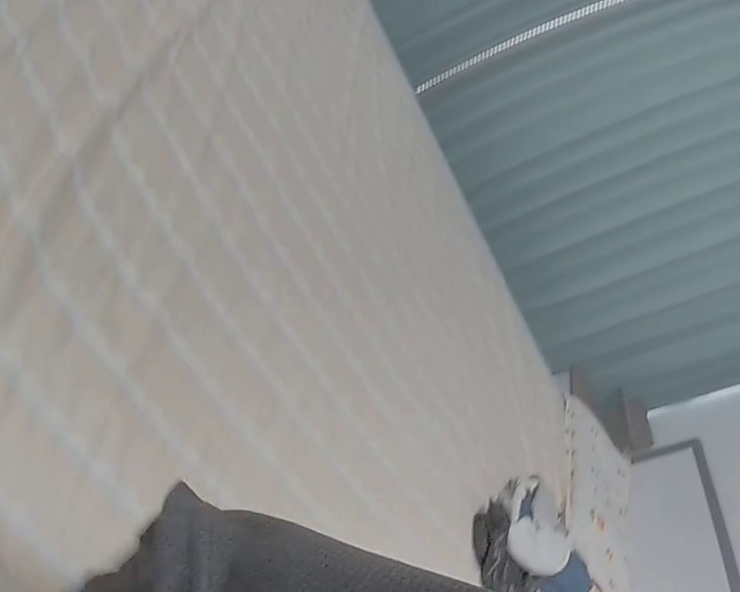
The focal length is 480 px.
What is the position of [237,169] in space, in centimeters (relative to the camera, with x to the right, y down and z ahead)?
(-18.5, -17.2, 68.9)

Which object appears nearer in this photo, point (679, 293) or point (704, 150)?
point (704, 150)

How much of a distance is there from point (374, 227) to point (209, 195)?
15.73 inches

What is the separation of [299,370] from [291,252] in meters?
0.18

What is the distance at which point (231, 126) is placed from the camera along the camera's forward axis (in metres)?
0.71

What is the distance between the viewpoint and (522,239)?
6.155 ft

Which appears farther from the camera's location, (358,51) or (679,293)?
(679,293)

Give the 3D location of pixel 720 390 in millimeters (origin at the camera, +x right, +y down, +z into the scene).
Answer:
(1569, 395, 1762)

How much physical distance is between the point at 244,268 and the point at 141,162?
17.3cm

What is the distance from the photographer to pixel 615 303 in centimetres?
183.0

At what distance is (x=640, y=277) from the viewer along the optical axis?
174.6 cm

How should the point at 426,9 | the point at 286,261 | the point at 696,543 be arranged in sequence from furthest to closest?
the point at 426,9, the point at 696,543, the point at 286,261

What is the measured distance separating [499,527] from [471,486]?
4.07 inches

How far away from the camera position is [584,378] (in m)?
2.01

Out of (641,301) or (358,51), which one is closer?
(358,51)

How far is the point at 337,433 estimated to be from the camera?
2.131 feet

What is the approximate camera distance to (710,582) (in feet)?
3.41

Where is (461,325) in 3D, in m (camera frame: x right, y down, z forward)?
(0.216, 0.069, 1.153)

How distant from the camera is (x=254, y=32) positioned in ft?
2.75

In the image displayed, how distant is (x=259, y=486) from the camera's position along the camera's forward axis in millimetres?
512

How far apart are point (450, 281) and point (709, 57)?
125.7 cm

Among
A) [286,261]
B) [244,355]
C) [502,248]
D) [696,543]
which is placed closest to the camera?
[244,355]

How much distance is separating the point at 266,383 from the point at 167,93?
0.38 metres
